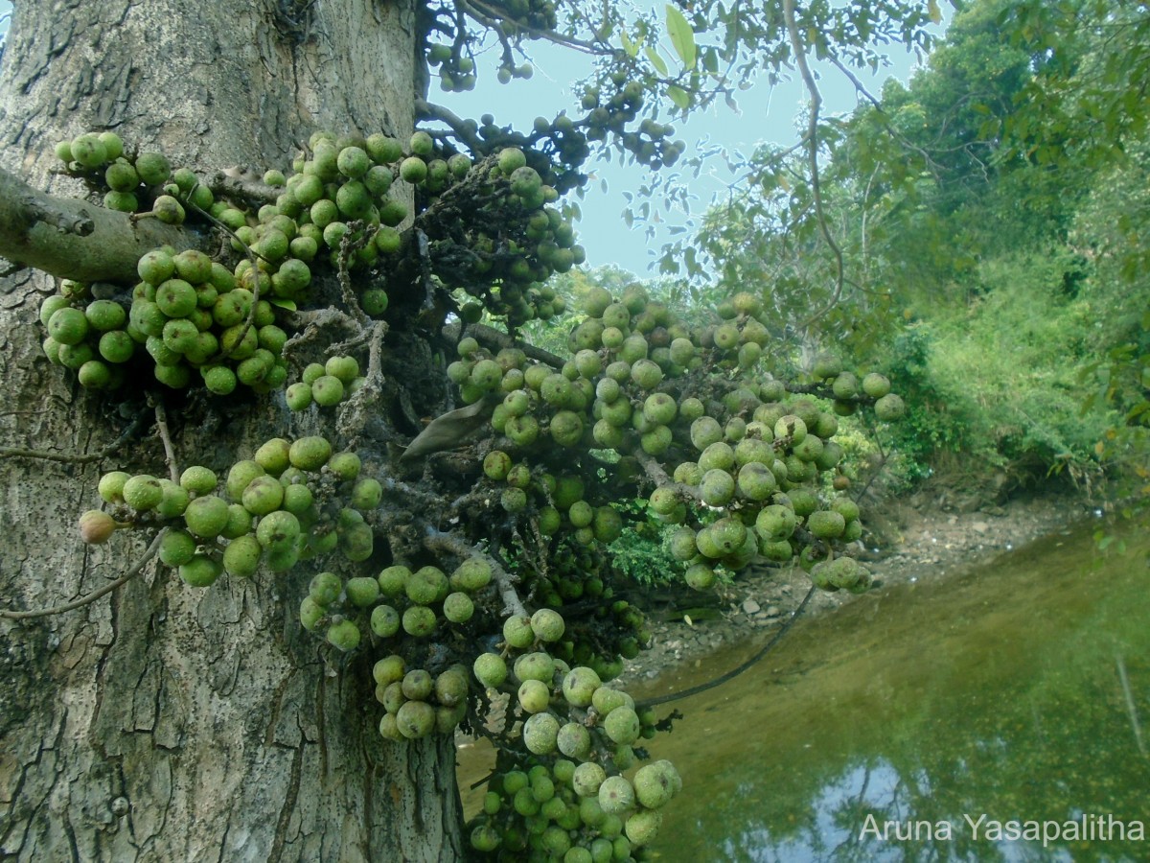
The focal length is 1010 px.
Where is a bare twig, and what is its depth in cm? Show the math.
Location: (738, 667)
Edges: (637, 707), (815, 589)
Span in pixels = √((815 − 637)² + (707 − 589)²) = 214 px
Actual span ≈ 18.0 cm
Depth = focal length × actual span / span in pixels = 1010 × 18.0 / 214 = 85.0 cm
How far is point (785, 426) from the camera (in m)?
0.785
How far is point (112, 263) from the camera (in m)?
0.788
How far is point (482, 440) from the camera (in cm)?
86.4
